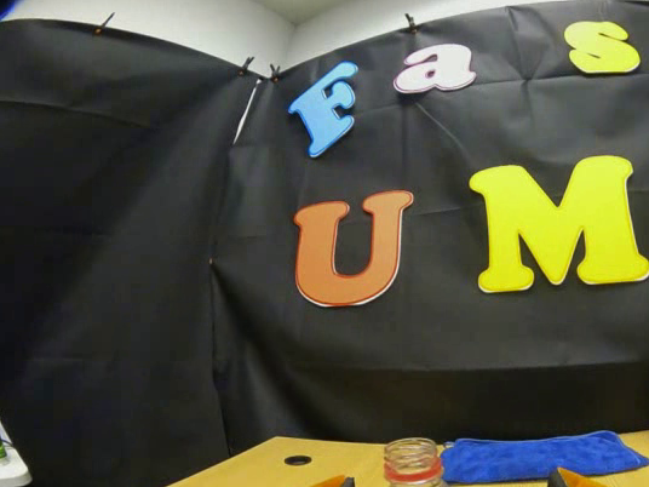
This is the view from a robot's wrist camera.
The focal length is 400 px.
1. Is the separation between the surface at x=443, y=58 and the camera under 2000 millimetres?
yes
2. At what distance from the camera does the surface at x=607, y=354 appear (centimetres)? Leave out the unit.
50.4
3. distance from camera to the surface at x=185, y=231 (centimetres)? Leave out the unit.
99.5
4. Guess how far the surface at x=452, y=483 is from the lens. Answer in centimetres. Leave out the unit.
43.4
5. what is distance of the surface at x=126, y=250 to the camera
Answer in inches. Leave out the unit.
34.2
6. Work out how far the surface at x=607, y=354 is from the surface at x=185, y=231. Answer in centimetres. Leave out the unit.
101.4
